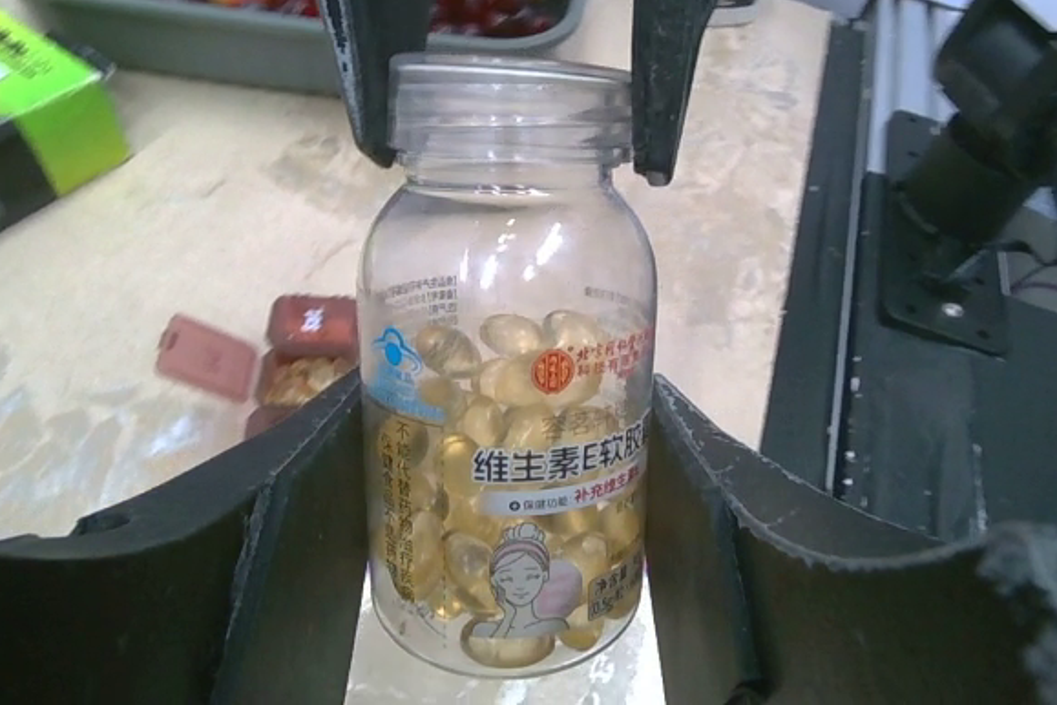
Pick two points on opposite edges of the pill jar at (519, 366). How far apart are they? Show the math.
Real size ~ 4.6 cm
Edge pixels: (362, 366), (650, 366)
Apparent size = 650 - 362 = 288 px
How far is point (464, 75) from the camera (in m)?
0.097
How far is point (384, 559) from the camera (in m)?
0.116
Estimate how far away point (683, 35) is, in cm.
10.1
